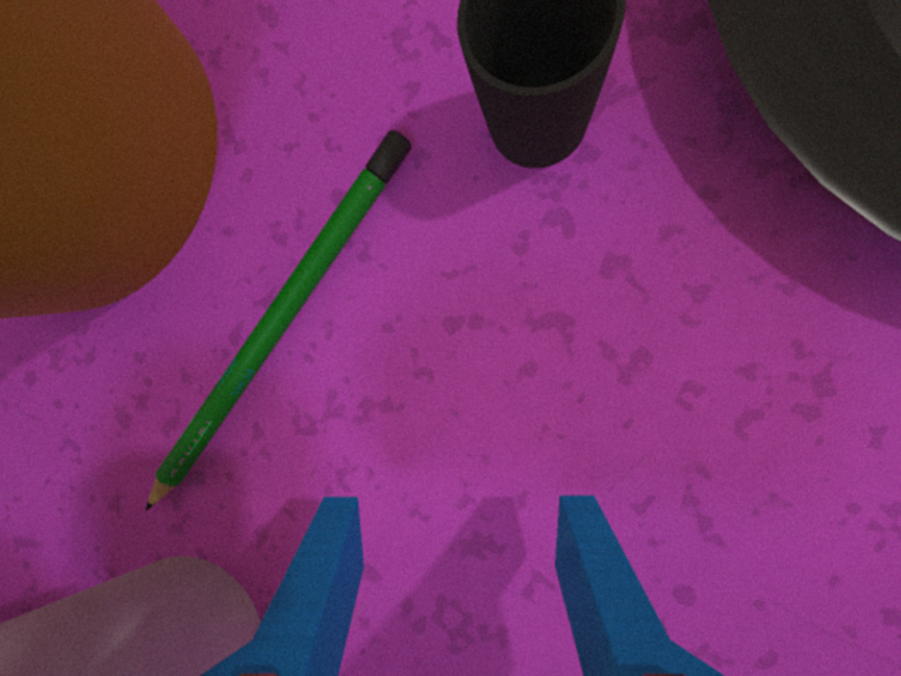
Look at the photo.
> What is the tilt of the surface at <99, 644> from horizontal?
84 degrees
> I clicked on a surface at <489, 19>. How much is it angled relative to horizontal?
87 degrees
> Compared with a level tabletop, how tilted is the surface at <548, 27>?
87 degrees
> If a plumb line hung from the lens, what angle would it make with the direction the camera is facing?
10 degrees
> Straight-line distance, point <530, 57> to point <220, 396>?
5.4 in
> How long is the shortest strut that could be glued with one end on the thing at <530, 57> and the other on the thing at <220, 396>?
0.9 in
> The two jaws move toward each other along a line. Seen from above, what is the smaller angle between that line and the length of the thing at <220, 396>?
53 degrees
